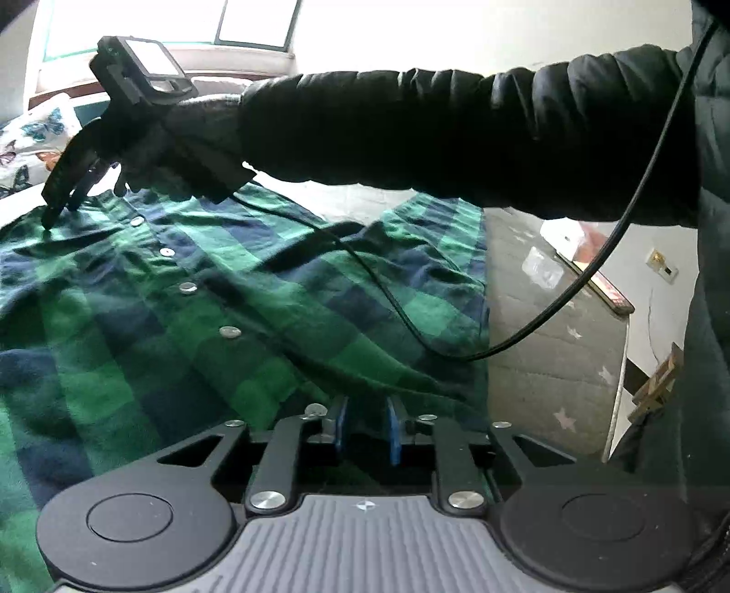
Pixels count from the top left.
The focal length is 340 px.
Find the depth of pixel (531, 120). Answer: Approximately 17.3 cm
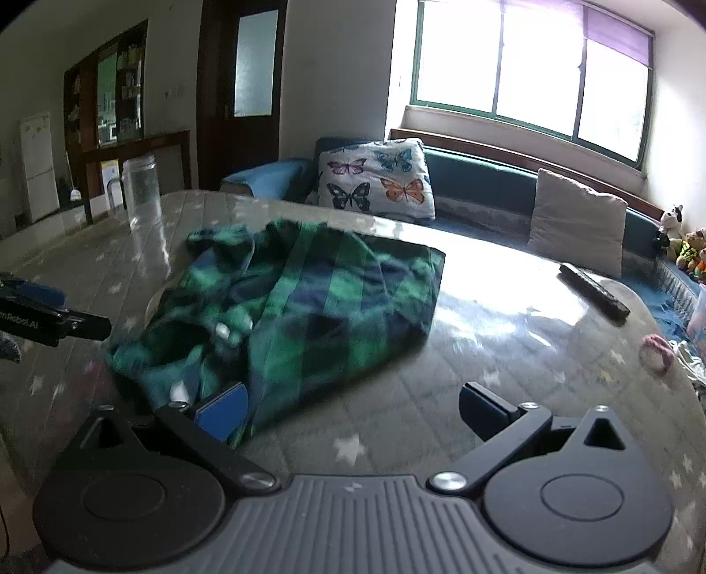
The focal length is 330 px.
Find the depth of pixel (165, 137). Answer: Approximately 212.6 cm
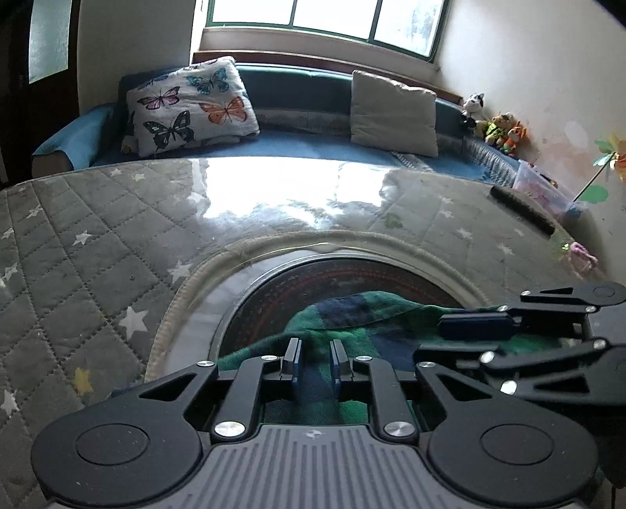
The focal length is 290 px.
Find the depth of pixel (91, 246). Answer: Approximately 22.6 cm
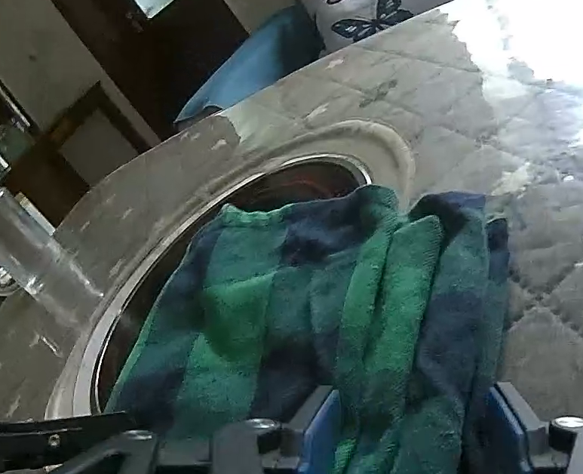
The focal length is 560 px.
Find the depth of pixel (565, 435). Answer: Approximately 9.0 cm
